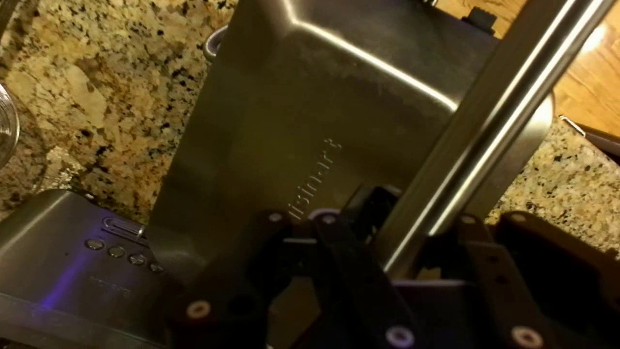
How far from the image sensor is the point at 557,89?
1.507m

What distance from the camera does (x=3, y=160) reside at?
433mm

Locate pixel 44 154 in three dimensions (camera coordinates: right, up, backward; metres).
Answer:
(-0.332, 0.026, -0.442)

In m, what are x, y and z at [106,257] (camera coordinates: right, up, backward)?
(-0.226, -0.090, -0.391)

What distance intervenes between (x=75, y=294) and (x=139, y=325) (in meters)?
0.068

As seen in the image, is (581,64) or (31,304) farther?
(581,64)

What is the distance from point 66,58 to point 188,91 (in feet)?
0.447

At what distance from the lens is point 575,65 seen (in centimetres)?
147.4

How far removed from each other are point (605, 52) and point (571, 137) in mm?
1337

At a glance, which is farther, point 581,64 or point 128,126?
point 581,64

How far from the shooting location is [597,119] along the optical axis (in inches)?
62.23

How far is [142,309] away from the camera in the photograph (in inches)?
14.29

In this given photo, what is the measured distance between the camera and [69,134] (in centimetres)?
43.6

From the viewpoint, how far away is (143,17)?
39.9 cm

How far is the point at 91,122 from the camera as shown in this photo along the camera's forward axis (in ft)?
1.424

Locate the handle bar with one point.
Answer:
(479,131)

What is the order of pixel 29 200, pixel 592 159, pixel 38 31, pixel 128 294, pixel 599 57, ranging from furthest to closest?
pixel 599 57
pixel 592 159
pixel 29 200
pixel 38 31
pixel 128 294

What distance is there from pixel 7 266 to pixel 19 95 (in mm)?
203
